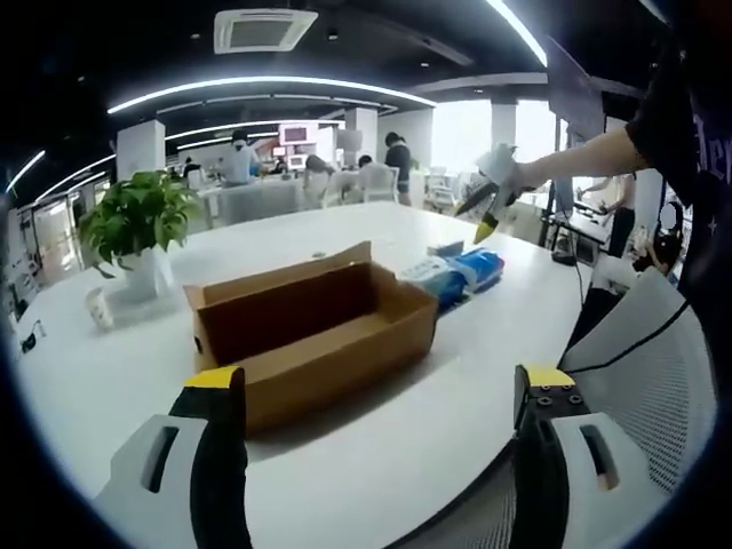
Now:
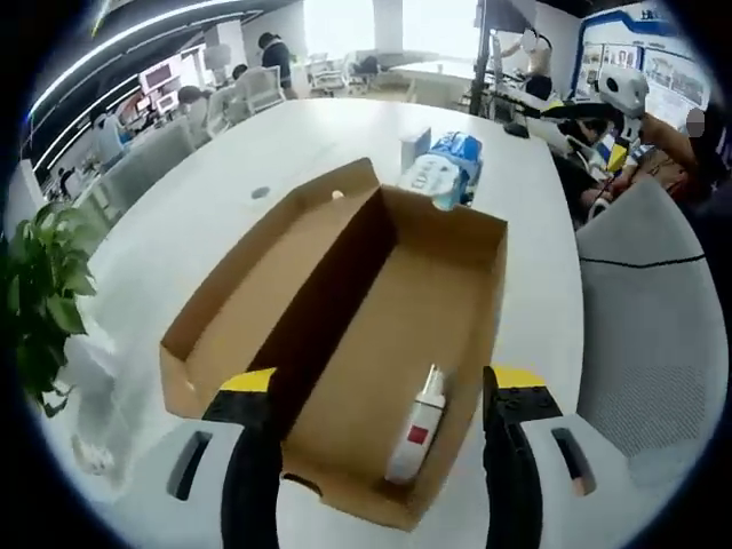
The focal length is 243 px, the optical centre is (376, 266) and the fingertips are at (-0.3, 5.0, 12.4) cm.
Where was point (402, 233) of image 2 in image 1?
[381, 304]
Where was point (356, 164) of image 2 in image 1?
[363, 243]
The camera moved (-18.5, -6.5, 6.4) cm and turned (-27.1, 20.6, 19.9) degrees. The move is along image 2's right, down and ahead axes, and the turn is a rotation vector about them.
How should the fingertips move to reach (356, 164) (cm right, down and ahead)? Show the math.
Match in image 1: (363, 243)
Lens distortion: small
With the camera's turn undone = (363, 243) rotated by (27.1, -20.6, -19.9) degrees = (224, 129)
Parallax in x = 224 − 356 = -132 px
Pixels from centre = 224 − 376 = -152 px
Depth = (focal length × move right − pixels from centre × move ahead) / parallax = (243 × (-18.5) − (-152) × 6.4) / (-132) = (-4495.5 − (-972.8)) / (-132) = -3522.7 / (-132) = 26.7 cm
Right of the camera ≈ -2.3 cm
Down from the camera ≈ -12.0 cm
Offset = (right, down, depth) − fingertips = (-2.3, -12.0, 26.7) − (-0.3, 5.0, 12.4) = (-2.0, -17.0, 14.3) cm
Between the fingers? no
